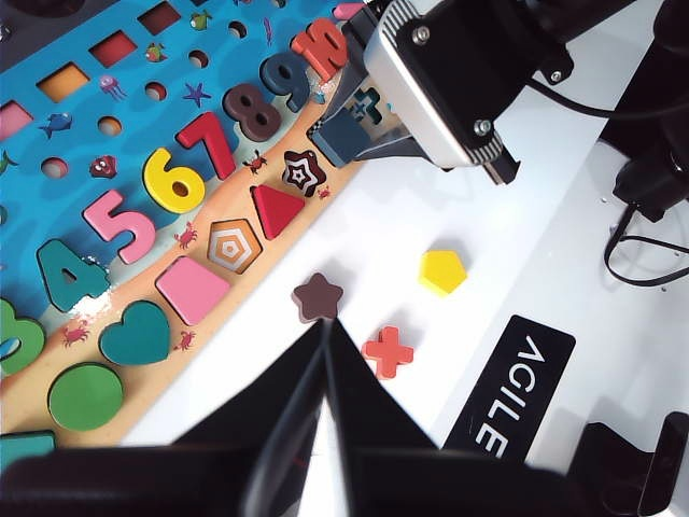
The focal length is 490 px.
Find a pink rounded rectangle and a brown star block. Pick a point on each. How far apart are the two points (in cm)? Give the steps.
Pink rounded rectangle: pixel (192, 288), depth ≈ 30.1 cm
Brown star block: pixel (317, 298), depth ≈ 33.4 cm
Difference in the image plane ≈ 7.5 cm
Depth difference = 33.4 - 30.1 = 3.3 cm
Total distance = √(difference in the image plane² + depth difference²) = √(7.5² + 3.3²) = 8.2 cm
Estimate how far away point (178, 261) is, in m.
0.300
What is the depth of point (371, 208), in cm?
38.1
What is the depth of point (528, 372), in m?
0.426
